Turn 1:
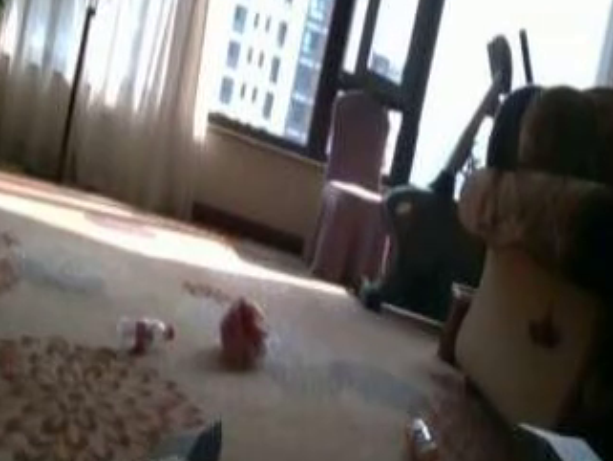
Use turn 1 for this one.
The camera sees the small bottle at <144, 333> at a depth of 1.71 meters.
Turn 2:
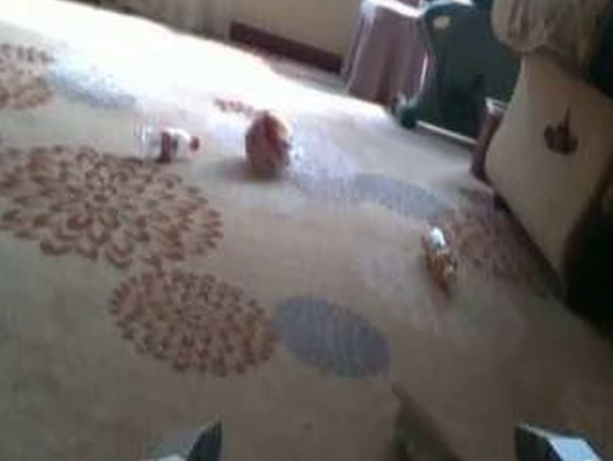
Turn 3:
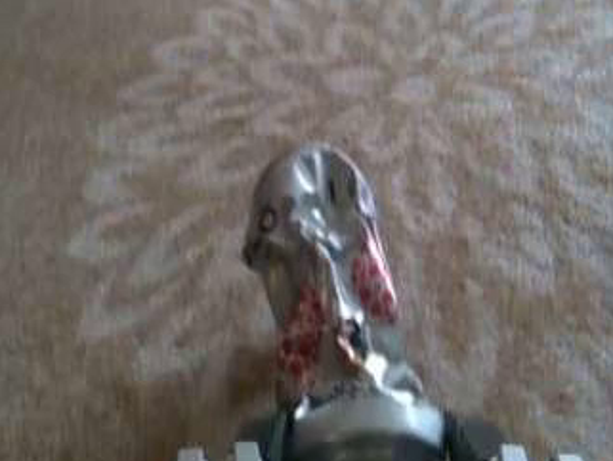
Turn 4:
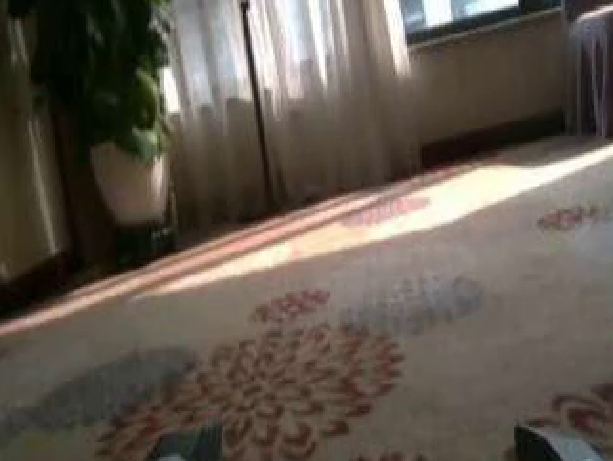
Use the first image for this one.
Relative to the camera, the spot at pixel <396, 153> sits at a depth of 4.27 meters.
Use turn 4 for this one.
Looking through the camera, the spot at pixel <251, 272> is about 2.04 meters away.
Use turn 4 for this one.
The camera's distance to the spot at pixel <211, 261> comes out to 2.40 meters.
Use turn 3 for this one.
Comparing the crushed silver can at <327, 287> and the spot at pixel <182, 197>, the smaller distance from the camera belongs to the crushed silver can at <327, 287>.
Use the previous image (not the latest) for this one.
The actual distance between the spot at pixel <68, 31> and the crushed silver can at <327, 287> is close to 0.44 meters.
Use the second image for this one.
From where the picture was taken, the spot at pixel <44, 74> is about 2.19 meters away.
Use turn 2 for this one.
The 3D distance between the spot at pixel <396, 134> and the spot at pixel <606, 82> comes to 1.44 meters.
